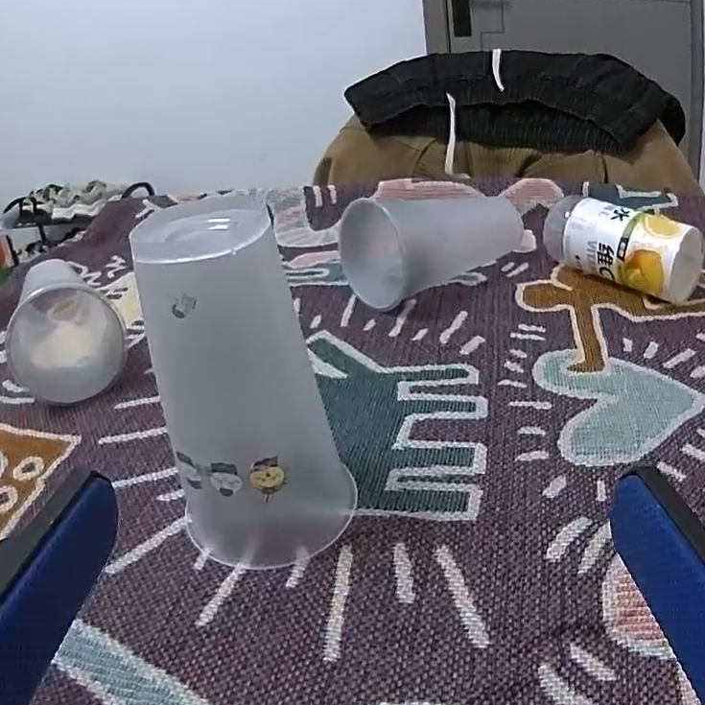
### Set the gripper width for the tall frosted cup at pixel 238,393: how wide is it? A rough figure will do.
Around 0.06 meters.

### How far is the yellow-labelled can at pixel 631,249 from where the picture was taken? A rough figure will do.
Around 0.42 meters.

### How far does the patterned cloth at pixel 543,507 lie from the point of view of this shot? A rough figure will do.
Around 0.26 meters.

